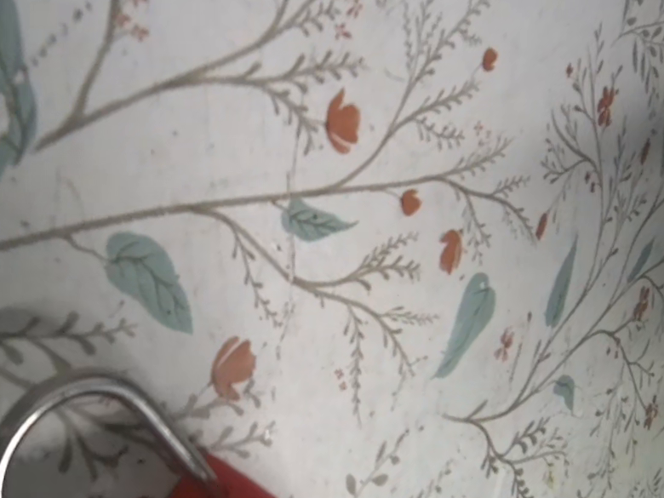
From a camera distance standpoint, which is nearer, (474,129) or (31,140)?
(31,140)

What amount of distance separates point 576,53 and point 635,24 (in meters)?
0.045

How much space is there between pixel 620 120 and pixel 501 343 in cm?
9.5

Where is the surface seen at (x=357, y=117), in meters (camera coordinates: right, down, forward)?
(0.004, -0.026, 0.131)

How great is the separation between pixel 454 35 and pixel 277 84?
60 mm

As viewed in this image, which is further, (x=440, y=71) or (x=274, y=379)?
(x=440, y=71)

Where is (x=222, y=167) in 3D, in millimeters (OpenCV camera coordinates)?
(-21, -14, 104)

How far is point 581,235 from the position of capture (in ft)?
0.760

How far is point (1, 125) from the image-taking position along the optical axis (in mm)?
73

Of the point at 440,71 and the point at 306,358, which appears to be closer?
the point at 306,358

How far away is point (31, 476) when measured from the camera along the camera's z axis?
0.081 m

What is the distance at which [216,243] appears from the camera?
0.105m

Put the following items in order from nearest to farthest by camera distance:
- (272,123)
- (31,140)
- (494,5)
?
(31,140) → (272,123) → (494,5)

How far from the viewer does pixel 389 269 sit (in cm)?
14.8

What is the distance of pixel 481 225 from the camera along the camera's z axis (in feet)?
0.585

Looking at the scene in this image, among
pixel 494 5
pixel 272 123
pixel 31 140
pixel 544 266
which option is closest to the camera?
pixel 31 140

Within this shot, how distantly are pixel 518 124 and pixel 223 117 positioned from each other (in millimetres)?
108

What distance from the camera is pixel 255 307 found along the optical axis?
115 millimetres

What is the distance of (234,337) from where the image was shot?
0.364 ft

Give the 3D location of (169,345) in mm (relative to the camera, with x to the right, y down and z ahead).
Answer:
(-30, 16, 99)

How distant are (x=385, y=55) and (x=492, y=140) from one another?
0.172 feet

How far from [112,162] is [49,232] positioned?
1.5 centimetres

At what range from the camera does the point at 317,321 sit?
13.0 cm
